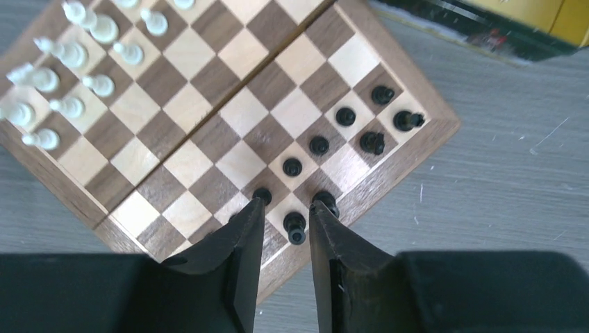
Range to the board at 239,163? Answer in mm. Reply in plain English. 244 mm, roughly.
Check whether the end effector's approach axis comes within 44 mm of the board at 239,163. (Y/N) N.
